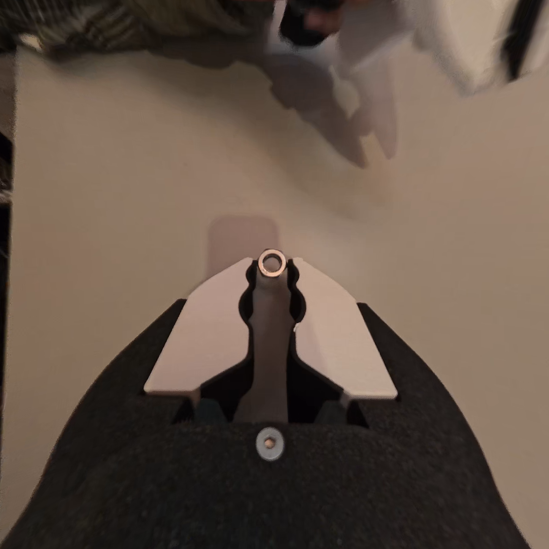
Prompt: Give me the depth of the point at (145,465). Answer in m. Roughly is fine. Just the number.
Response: 0.04

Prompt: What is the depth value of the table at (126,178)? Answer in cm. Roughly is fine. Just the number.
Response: 17

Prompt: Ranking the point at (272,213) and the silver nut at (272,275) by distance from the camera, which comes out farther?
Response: point at (272,213)

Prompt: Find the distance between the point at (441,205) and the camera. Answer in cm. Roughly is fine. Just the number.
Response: 17

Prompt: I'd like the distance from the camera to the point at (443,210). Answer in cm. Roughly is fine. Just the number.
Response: 17

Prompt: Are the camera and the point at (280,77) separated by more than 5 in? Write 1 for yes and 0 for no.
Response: 1

